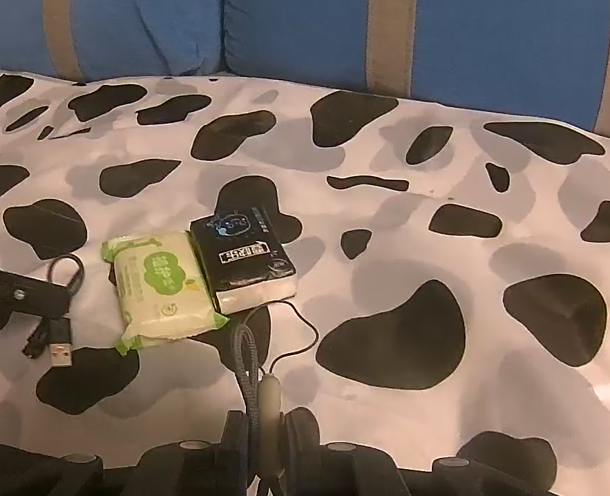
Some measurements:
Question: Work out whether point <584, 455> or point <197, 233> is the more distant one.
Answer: point <197, 233>

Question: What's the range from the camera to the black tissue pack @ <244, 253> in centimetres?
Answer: 31

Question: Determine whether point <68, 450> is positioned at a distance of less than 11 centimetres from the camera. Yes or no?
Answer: no

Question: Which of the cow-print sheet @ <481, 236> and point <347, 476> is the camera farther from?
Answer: cow-print sheet @ <481, 236>

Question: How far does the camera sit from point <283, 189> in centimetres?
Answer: 39

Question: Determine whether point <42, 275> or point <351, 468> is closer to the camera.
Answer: point <351, 468>

